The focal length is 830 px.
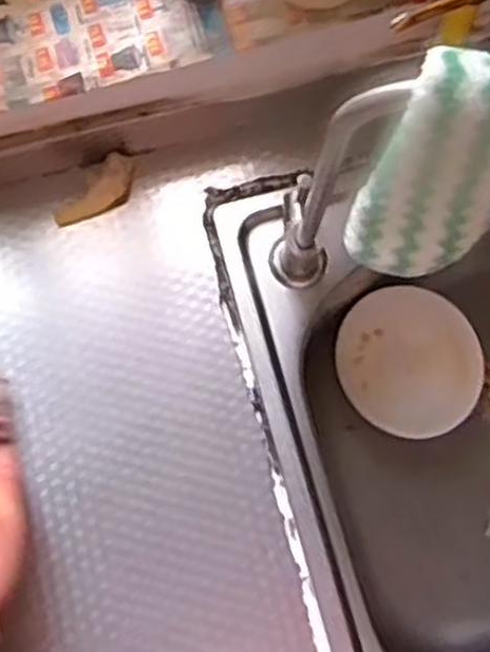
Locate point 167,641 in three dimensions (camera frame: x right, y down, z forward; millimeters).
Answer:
(-50, 197, 568)

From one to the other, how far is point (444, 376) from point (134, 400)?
0.287 m

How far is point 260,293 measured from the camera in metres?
0.604

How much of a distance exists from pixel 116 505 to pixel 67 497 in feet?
0.110

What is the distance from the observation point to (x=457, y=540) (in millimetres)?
770

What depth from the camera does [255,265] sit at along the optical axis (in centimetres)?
60.9

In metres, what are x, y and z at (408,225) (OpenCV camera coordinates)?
(0.072, -0.045, 0.366)

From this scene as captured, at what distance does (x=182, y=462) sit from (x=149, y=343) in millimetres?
85

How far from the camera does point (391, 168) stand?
0.332 meters

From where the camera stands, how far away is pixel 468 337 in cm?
73.2

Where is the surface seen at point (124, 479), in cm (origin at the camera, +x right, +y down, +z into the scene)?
(-8.2, 10.0, 58.3)

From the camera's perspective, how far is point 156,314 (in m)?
0.609

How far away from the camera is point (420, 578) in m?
0.747

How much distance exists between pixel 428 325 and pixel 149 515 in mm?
313

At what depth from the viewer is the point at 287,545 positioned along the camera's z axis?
57.6 cm

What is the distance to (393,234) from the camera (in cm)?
37.4

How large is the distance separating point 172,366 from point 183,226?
0.342ft

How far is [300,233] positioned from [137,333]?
146 millimetres
